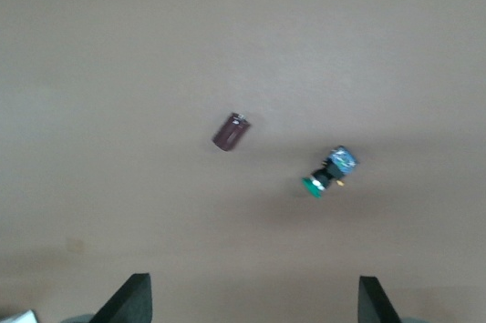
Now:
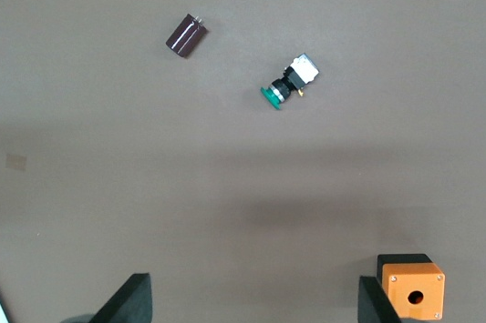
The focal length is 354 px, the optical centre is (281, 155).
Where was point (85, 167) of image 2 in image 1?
[137, 251]
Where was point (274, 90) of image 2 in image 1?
[313, 181]
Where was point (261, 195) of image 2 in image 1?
[303, 276]
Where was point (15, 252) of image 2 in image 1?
out of view
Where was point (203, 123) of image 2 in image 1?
[247, 209]
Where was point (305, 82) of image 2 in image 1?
[344, 173]
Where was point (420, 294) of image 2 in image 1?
out of view
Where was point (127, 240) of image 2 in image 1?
[175, 318]
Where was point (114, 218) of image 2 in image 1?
[163, 298]
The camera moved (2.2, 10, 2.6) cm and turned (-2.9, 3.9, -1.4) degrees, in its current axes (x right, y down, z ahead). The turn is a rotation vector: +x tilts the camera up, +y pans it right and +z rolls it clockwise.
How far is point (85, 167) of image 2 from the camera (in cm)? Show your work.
Same point in image 1: (137, 251)
Lens distortion: small
Corrected for the turn = (137, 251) rotated by (2.9, -3.9, 1.4) degrees = (108, 231)
Shift in y = 231 - 167 = 64 px
Pixels from centre = 231 - 155 = 76 px
Depth = (focal length * move down - pixels from centre * move ahead) / shift = (354 * 10 - 76 * 2.6) / 64 = (3540 - 197.6) / 64 = 3342.4 / 64 = 52.2 cm
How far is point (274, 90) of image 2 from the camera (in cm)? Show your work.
Same point in image 1: (313, 181)
Lens distortion: small
Corrected for the turn = (313, 181) rotated by (2.9, -3.9, 1.4) degrees = (288, 163)
Shift in y = 163 - 90 = 73 px
Pixels from centre = 163 - 155 = 8 px
Depth = (focal length * move down - pixels from centre * move ahead) / shift = (354 * 10 - 8 * 2.6) / 73 = (3540 - 20.8) / 73 = 3519.2 / 73 = 48.2 cm
